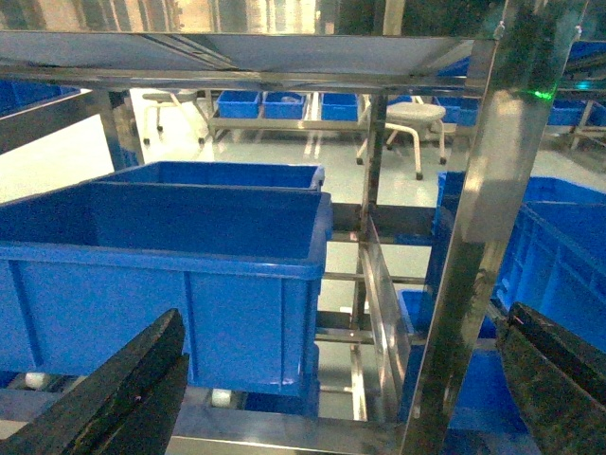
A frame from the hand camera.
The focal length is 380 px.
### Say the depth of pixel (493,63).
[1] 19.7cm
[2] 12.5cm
1

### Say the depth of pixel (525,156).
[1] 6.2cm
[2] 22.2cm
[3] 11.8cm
2

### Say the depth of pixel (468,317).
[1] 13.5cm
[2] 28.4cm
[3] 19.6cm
2

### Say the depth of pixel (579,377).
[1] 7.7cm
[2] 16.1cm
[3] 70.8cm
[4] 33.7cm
1

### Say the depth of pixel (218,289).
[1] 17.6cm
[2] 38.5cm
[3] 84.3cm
2

